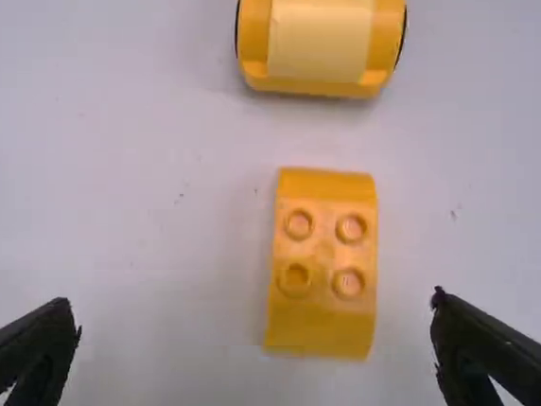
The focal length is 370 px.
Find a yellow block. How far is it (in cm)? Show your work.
Position in the image: (324, 253)
Endpoints: (318, 356), (331, 171)
Apparent span = √((331 - 318)² + (356 - 171)²) = 185 px
True span ≈ 5.9 cm
Distance = focal length · true span / apparent span = 370 · 5.9 / 185 = 11.8 cm
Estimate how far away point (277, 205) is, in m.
0.12
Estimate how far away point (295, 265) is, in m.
0.11
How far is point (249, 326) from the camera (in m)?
0.12
